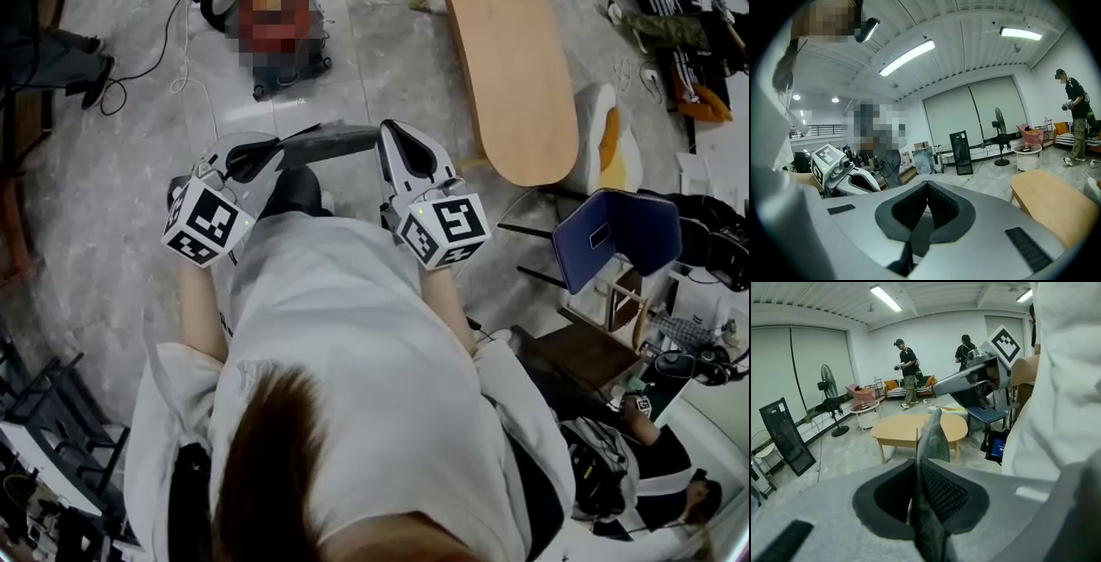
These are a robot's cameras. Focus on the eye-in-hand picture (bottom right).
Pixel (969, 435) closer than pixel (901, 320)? Yes.
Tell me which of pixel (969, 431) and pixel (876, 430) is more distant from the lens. Pixel (969, 431).
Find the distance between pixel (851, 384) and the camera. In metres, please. 2.87 m.
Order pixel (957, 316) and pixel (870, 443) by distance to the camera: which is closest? Pixel (870, 443).
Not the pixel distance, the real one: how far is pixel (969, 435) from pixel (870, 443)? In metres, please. 1.59 m.
